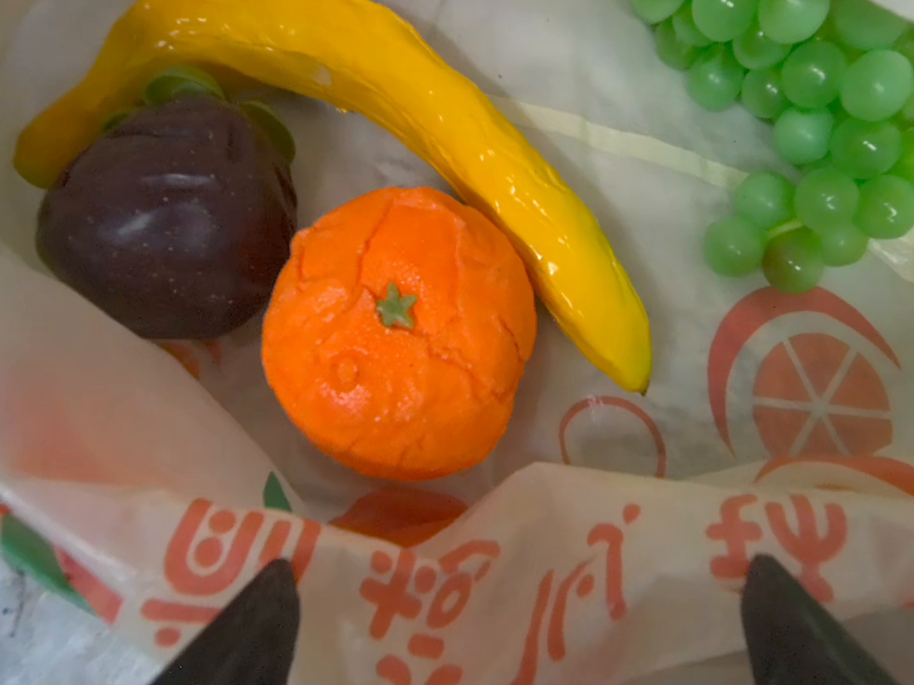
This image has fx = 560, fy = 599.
Prompt: Would a left-to-right scan of this photo reach the dark purple fruit at pixel 165,222 before the orange at pixel 398,323?
Response: yes

Prompt: If someone named the wrong side of the dark purple fruit at pixel 165,222 for the orange at pixel 398,323 from the camera's view, which side would a correction say: right or left?
Response: right

